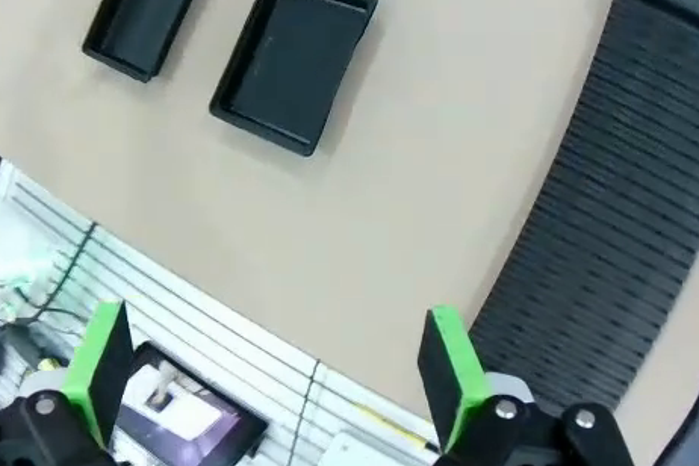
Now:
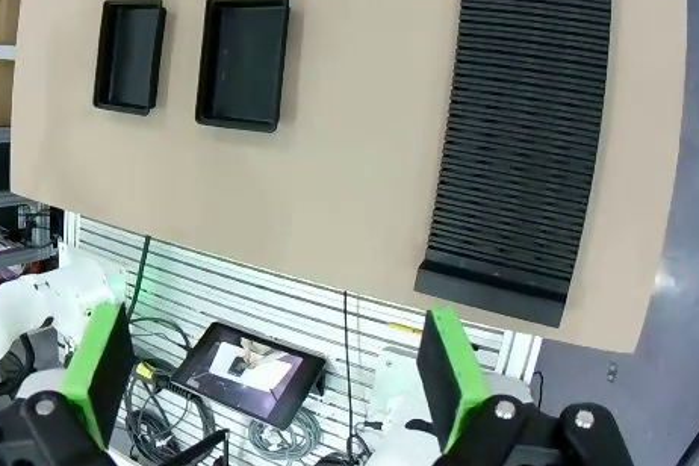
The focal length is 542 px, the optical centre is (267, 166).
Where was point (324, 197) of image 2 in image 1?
[344, 253]
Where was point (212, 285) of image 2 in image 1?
[155, 298]
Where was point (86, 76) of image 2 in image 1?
[84, 12]
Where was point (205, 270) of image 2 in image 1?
[150, 278]
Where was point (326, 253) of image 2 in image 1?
[324, 318]
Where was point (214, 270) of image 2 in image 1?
[161, 282]
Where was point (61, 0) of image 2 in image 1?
out of view
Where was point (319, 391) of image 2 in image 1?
[252, 454]
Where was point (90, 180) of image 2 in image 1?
[49, 137]
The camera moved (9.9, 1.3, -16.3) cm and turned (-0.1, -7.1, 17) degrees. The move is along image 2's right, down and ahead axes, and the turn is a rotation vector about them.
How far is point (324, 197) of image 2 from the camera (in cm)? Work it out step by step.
Same point in image 1: (344, 253)
Lens distortion: small
Without the rotation = (344, 253) rotated by (0.1, 7.1, -17) degrees = (436, 217)
Disparity in x = 436 - 324 = 112 px
Pixels from centre = 436 - 267 = 169 px
Depth = (focal length * move right - pixels from centre * move ahead) / disparity = (542 * 9.9 - 169 * (-16.3)) / 112 = (5365.8 - (-2754.7)) / 112 = 8120.5 / 112 = 72.5 cm
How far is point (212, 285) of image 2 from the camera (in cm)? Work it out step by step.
Same point in image 1: (155, 298)
Lens distortion: small
Without the rotation = (155, 298) rotated by (0.1, 7.1, -17) degrees = (265, 312)
Disparity in x = 265 - 212 = 53 px
Pixels from centre = 265 - 267 = -2 px
Depth = (focal length * move right - pixels from centre * move ahead) / disparity = (542 * 9.9 - (-2) * (-16.3)) / 53 = (5365.8 - 32.6) / 53 = 5333.2 / 53 = 100.6 cm
